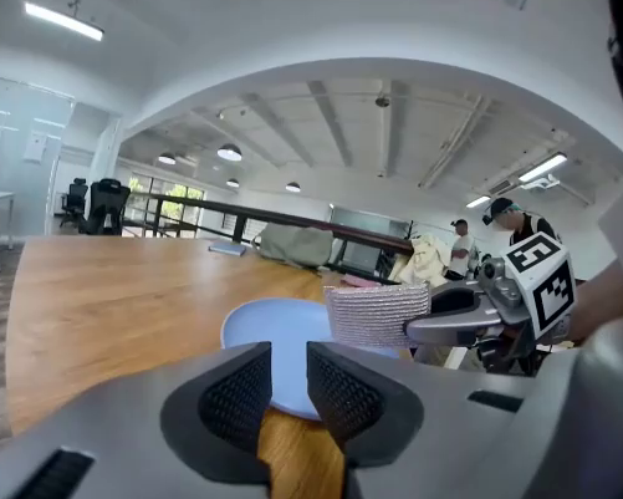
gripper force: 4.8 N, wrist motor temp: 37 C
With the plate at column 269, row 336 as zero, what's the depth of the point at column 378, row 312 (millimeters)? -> About -49 mm.
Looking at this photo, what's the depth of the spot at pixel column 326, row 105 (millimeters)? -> About 3307 mm.
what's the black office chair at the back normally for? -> sitting at a desk
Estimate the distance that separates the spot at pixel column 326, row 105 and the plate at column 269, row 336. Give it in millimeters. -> About 4372 mm.
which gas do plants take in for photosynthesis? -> carbon dioxide
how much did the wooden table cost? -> can't tell from a photo
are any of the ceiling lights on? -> Yes, at least one of the ceiling lights is lit.
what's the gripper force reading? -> The gripper force reads 4.8 N.
